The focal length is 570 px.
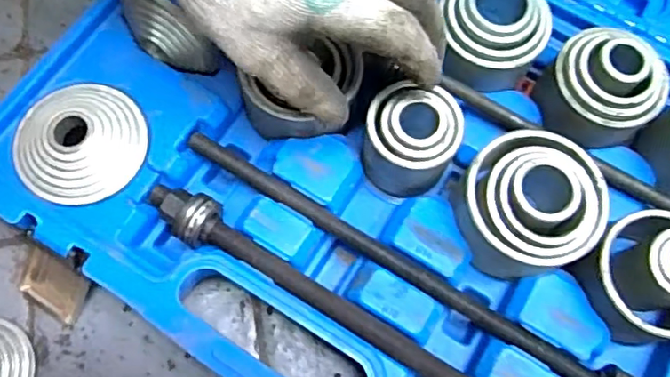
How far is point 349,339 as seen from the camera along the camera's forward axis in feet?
1.153

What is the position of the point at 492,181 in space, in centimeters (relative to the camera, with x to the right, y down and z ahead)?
(9.8, -0.4, 35.7)

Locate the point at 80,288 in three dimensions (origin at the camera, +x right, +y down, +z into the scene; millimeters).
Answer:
(-177, 70, 398)

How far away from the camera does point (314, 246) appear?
1.242 feet

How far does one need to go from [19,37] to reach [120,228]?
8.29 inches

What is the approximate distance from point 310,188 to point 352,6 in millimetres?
137

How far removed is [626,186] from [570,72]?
8.7 centimetres

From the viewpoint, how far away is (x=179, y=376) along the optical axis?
1.267 ft

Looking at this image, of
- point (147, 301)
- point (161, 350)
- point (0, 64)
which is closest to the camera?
point (147, 301)

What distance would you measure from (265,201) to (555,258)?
18.6 centimetres

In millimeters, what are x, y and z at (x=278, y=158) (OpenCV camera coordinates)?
(-39, -21, 394)

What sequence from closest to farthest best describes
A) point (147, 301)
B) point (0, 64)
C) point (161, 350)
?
1. point (147, 301)
2. point (161, 350)
3. point (0, 64)

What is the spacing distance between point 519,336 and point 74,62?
0.354m

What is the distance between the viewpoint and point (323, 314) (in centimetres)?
35.8

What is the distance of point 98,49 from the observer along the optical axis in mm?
412

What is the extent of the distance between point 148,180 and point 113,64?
0.092 meters

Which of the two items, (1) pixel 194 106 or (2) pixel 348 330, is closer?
(2) pixel 348 330

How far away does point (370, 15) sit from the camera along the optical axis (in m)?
0.295

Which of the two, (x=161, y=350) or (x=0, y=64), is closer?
(x=161, y=350)

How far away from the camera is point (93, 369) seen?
385 millimetres

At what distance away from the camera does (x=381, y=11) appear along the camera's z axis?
29.9 cm

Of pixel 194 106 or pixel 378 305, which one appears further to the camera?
pixel 194 106

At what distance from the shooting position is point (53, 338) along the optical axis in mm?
391
